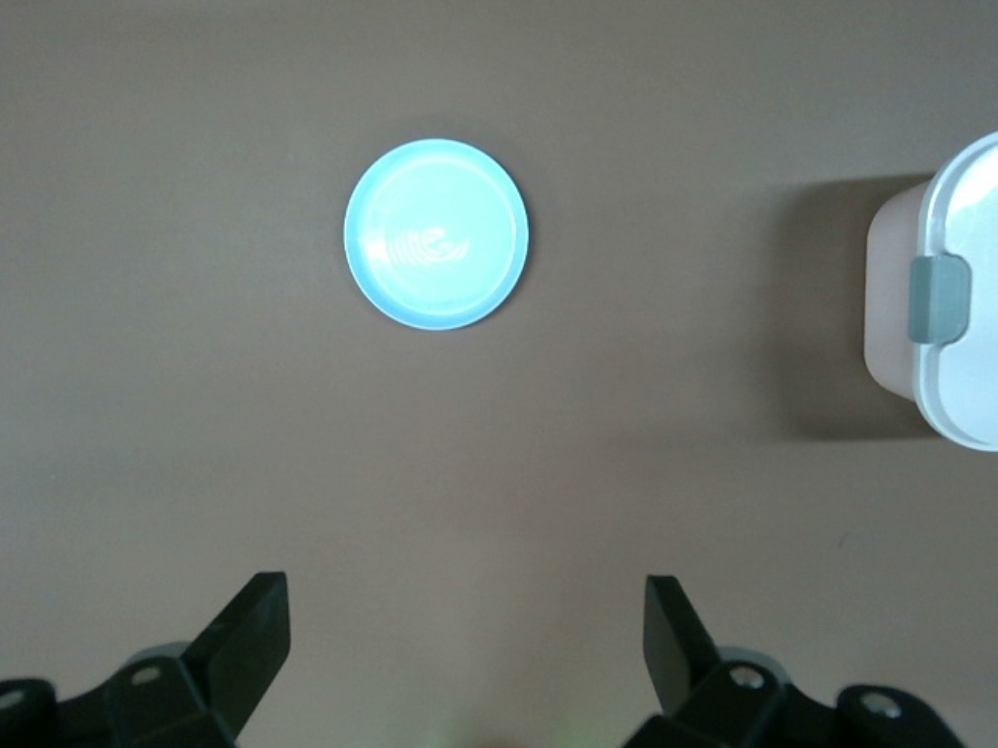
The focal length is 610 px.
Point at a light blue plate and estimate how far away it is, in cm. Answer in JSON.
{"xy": [434, 226], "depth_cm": 60.8}
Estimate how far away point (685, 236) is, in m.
0.597
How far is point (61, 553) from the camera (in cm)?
70.2
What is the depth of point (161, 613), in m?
0.706
